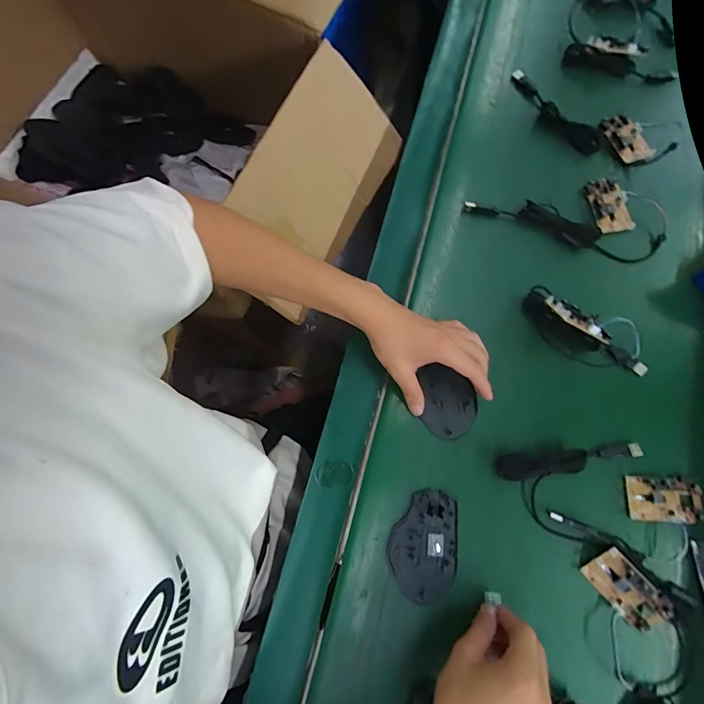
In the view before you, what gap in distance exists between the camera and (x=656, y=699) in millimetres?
370

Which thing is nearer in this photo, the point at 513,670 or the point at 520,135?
the point at 513,670

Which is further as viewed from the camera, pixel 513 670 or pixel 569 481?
pixel 569 481

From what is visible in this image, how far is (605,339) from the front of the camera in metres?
0.440

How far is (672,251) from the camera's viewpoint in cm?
50.3

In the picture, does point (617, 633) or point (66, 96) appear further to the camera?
point (66, 96)

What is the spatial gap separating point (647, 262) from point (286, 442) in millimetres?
572

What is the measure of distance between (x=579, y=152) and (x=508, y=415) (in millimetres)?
398

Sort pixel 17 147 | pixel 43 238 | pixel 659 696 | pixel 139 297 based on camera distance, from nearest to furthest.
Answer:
pixel 43 238, pixel 139 297, pixel 659 696, pixel 17 147

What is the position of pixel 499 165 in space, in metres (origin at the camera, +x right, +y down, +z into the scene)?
(0.211, -0.267, 0.530)

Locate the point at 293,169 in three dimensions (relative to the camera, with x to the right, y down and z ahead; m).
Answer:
(-0.079, -0.246, 0.500)

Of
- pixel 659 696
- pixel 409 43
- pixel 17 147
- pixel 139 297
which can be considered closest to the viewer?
pixel 139 297

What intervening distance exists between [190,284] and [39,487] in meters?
0.204

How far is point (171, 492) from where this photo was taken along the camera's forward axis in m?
0.277

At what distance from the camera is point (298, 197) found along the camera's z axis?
515 millimetres

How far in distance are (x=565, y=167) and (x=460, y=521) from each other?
508mm

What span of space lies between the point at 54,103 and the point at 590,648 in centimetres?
116.9

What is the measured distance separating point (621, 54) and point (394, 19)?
99.6cm

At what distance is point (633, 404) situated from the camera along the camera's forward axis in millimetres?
446

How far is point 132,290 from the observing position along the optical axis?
25.5 centimetres

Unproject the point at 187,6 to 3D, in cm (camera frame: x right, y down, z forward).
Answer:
(-25.7, -54.2, 58.0)

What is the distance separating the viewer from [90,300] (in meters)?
0.222

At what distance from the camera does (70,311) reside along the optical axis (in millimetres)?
209
